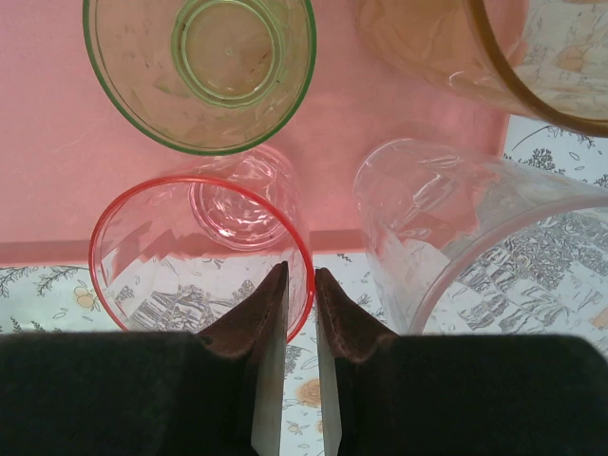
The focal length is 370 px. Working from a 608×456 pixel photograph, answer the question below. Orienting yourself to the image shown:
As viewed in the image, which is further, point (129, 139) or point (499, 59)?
point (129, 139)

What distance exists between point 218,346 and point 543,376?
2.20 inches

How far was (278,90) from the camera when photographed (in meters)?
0.196

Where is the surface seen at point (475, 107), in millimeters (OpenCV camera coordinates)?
(97, -68, 211)

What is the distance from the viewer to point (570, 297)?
275 mm

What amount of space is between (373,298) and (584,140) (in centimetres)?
16.5

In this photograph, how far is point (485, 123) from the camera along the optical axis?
0.215 meters

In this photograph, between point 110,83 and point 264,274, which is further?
point 264,274

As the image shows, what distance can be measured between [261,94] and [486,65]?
0.143 m

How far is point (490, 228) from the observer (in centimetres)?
8.8

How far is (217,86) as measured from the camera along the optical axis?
0.643ft

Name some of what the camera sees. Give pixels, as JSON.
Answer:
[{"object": "pink glass", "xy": [191, 238]}, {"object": "clear glass", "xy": [475, 238]}]

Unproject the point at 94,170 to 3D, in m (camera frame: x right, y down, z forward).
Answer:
(-0.120, -0.032, 0.210)

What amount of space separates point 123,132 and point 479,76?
185 millimetres

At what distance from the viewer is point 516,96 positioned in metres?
0.074

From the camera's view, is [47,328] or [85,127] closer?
[85,127]

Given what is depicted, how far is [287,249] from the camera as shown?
9.04 inches

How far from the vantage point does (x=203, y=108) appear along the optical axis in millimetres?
198
